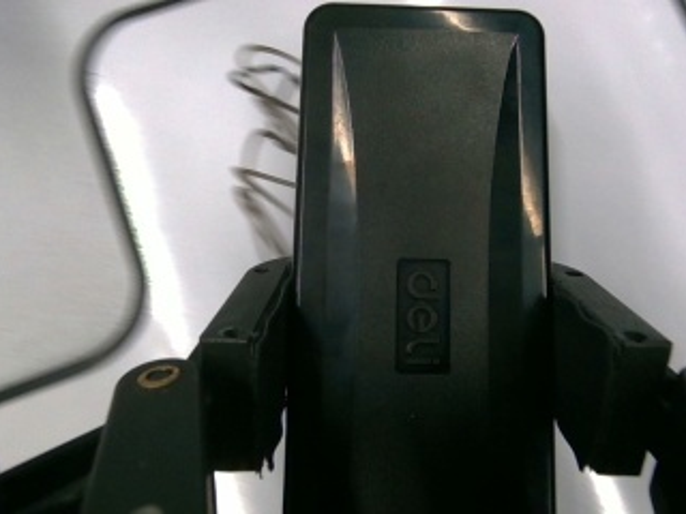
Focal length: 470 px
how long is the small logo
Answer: 1.8 cm.
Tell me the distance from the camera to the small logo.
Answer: 7.7 cm.
